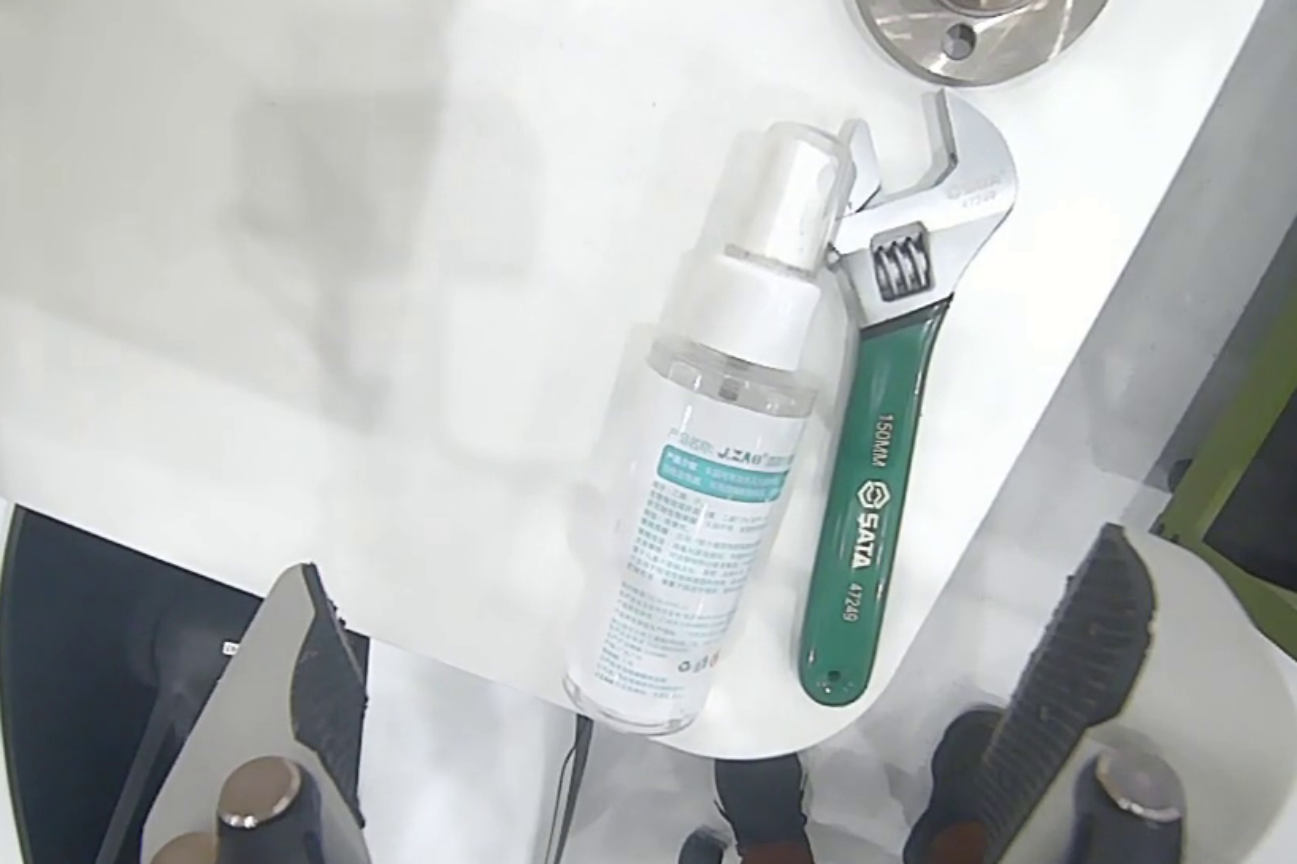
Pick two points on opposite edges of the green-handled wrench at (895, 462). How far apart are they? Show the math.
Real span ≈ 14.2 cm
Edge pixels: (873, 666), (937, 94)
Apparent span = √((937 − 873)² + (666 − 94)²) = 576 px
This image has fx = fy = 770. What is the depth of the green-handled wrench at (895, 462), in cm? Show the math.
Distance = focal length × real span ÷ apparent span = 770 × 14.2 ÷ 576 = 19.0 cm
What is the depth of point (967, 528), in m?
0.20
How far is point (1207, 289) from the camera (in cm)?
72.1
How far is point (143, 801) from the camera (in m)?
0.64
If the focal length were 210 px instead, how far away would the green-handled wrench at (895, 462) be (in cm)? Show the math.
Distance = focal length × real span ÷ apparent span = 210 × 14.2 ÷ 576 = 5.2 cm
